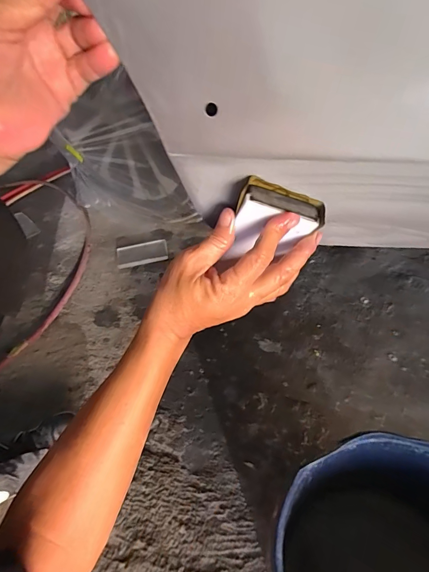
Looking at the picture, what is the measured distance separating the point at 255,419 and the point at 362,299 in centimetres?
35.7

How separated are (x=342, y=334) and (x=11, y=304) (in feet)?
2.536

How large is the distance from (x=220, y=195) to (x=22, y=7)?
7.09 inches

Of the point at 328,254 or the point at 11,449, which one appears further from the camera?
the point at 328,254

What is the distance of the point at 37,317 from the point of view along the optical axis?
0.811 metres

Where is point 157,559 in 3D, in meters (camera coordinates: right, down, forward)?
(-0.077, 0.370, 0.471)

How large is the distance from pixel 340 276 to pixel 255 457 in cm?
45.1

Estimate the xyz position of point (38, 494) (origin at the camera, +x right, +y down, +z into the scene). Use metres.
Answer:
(-0.141, 0.167, 0.278)

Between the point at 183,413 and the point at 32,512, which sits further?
the point at 183,413

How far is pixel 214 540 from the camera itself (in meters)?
0.479

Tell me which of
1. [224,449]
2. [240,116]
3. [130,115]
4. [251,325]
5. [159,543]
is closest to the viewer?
[240,116]

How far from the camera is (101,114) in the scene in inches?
33.76

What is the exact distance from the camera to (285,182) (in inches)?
11.50

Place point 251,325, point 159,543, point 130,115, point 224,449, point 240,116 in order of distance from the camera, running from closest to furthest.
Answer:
point 240,116 → point 159,543 → point 224,449 → point 251,325 → point 130,115

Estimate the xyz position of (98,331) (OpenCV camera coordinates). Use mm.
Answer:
(-254, 99, 762)

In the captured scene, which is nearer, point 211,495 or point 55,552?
point 55,552

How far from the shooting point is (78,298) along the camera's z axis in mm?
835

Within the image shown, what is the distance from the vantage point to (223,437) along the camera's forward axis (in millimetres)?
575

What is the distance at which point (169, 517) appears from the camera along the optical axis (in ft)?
1.651

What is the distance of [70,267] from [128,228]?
0.206 m

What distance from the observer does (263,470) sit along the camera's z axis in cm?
53.6

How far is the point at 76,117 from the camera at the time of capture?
911mm

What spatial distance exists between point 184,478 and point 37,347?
1.404ft
